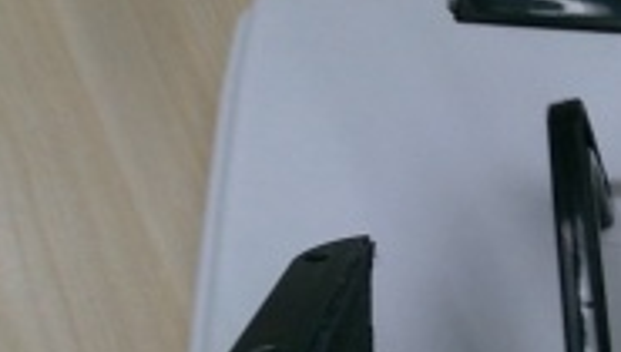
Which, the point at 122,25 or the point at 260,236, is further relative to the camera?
the point at 122,25

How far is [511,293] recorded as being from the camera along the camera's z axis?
0.507 feet

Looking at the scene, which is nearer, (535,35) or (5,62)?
(535,35)

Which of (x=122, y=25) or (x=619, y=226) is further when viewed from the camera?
(x=122, y=25)

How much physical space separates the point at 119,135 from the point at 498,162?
0.100 m

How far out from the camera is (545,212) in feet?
0.532

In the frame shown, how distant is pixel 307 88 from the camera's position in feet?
0.587

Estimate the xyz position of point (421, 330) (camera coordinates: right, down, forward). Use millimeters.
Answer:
(23, 33, 151)

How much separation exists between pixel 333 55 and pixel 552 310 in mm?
80

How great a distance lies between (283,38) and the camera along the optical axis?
0.186m

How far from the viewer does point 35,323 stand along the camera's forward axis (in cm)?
18.4

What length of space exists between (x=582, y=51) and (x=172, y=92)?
0.360 ft

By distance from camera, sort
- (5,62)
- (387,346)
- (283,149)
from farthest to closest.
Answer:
(5,62) > (283,149) > (387,346)

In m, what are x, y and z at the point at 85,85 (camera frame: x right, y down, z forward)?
(-0.058, -0.023, 0.213)

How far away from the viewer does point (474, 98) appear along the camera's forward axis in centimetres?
17.5

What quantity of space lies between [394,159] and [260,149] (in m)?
0.030

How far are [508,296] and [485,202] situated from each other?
0.074ft

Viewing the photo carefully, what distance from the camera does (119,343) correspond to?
0.181 metres

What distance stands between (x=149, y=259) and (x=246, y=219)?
38mm

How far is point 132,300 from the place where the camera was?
0.609 feet

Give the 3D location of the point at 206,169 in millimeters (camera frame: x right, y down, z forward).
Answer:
(-26, -1, 201)

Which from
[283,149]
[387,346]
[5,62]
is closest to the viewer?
[387,346]

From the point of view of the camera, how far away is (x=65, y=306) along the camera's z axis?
0.186 metres
